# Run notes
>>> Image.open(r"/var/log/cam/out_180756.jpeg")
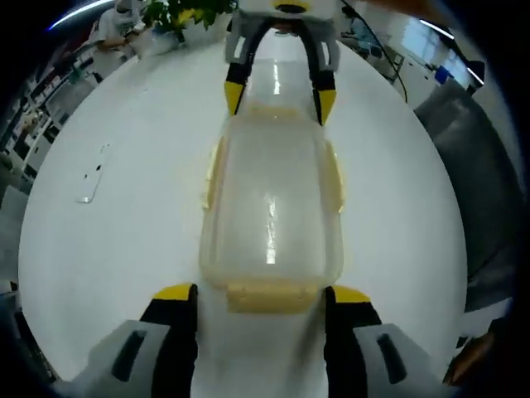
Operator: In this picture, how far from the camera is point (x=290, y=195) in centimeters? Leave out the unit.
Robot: 15.3
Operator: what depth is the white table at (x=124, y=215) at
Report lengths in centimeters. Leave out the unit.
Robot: 14.4
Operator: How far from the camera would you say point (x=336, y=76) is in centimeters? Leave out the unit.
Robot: 26.4
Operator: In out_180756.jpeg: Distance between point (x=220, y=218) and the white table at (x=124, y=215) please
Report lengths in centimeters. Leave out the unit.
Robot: 11.3
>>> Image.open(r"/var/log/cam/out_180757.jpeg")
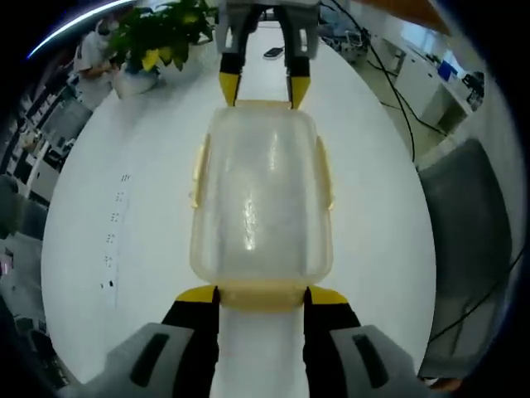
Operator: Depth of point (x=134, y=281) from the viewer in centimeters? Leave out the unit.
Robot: 20.4
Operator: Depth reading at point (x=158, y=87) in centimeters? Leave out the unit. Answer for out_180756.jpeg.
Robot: 25.2
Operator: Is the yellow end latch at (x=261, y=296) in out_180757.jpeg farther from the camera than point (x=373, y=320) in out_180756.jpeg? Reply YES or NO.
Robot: YES
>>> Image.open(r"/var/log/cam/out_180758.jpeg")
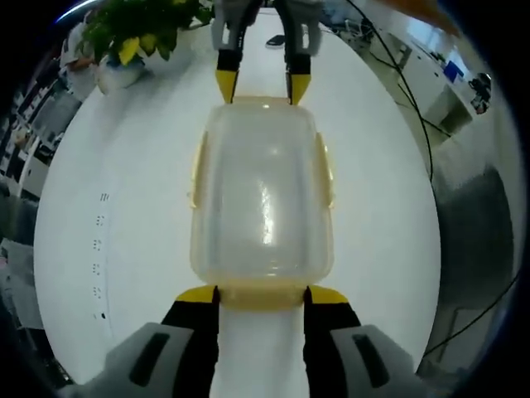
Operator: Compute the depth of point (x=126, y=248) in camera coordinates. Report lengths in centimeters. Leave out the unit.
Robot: 19.2
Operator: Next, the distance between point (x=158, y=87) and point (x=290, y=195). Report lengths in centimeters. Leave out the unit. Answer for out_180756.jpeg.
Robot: 34.8
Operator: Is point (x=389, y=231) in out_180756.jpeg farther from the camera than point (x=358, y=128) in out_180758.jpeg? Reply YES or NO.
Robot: NO
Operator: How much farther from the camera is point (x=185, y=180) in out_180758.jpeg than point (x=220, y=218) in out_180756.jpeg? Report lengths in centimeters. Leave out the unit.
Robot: 7.6
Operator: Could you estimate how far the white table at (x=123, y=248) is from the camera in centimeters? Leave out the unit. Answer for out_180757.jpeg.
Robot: 22.5
